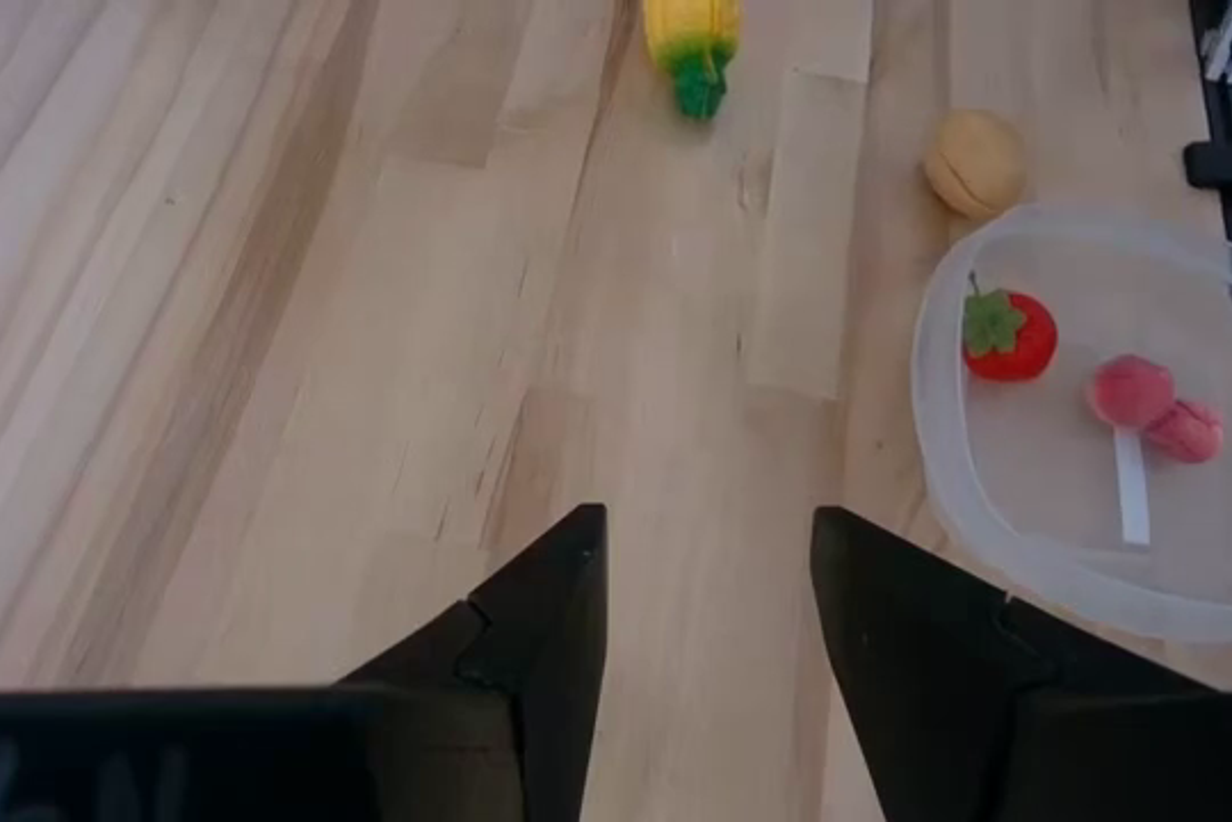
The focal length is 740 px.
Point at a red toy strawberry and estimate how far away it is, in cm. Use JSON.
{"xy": [1011, 334], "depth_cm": 31.1}
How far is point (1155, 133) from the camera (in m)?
0.416
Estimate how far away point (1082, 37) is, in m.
0.441
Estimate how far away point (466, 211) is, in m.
0.351
